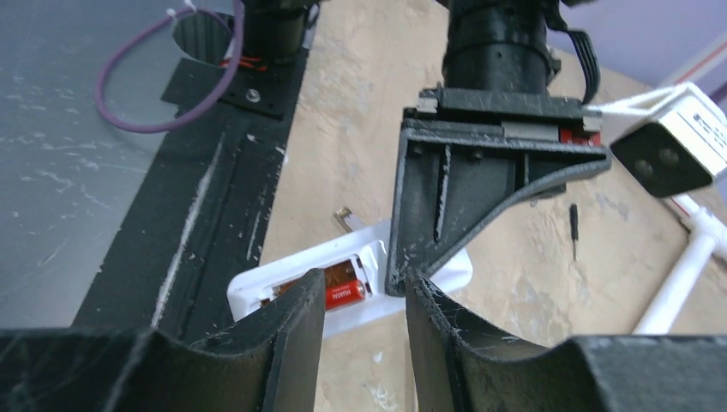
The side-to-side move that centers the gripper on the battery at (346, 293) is 0.4 inches left.
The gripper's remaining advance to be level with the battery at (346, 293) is 0.7 inches.
